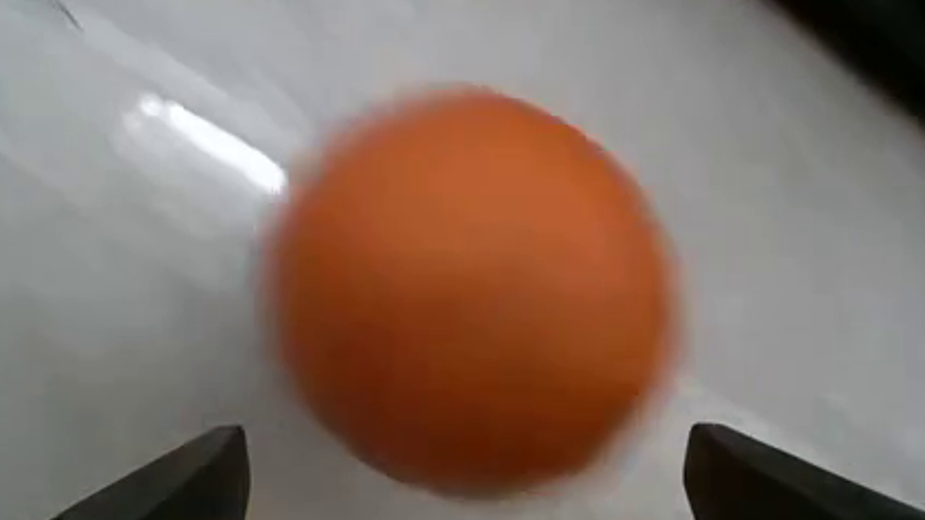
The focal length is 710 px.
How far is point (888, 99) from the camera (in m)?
0.189
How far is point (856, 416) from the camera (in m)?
0.194
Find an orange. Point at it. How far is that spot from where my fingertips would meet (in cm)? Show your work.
Where the fingertips would meet: at (474, 457), depth ≈ 10.9 cm
Orange: at (473, 289), depth ≈ 11.0 cm
Ahead = object depth - fingertip depth = 11.0 - 10.9 = 0.1 cm
Right of the fingertips ≈ 0.0 cm
Down from the fingertips ≈ -2.6 cm
Total distance = sqrt(ahead^2 + right^2 + down^2) = sqrt(0.1^2 + 0.0^2 + (-2.6)^2) = 2.6 cm
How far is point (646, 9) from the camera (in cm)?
17.7
